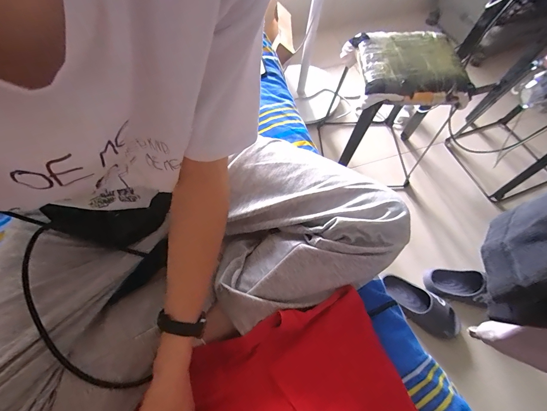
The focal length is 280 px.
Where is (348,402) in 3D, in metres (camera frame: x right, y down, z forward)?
(0.102, 0.269, 0.382)

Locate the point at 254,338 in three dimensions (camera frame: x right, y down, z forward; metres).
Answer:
(-0.028, 0.196, 0.413)

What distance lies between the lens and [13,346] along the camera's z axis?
311mm

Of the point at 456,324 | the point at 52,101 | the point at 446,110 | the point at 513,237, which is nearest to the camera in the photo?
the point at 513,237

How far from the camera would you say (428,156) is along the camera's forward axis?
1165 millimetres

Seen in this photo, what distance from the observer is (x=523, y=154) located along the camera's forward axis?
117.6cm

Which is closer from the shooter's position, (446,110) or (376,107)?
(376,107)

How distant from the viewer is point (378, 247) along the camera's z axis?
38.4 cm

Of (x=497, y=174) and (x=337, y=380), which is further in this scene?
(x=497, y=174)

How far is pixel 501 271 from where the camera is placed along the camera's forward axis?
0.174m

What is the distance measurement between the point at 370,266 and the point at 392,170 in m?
0.926

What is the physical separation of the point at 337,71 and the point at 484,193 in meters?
0.820

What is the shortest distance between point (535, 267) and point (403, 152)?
1.187 metres

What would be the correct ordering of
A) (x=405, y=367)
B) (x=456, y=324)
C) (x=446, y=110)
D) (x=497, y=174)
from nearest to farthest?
(x=405, y=367), (x=456, y=324), (x=446, y=110), (x=497, y=174)

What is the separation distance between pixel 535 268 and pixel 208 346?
0.395 m

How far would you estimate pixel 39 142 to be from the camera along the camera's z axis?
219 mm

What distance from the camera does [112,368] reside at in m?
0.340

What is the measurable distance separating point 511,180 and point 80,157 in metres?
1.355

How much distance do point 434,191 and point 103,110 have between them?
1208 millimetres

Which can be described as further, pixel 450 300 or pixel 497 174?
pixel 497 174

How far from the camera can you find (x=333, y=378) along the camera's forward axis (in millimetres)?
393

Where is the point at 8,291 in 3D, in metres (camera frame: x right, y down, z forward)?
(-0.326, 0.106, 0.344)

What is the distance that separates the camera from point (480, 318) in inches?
35.18
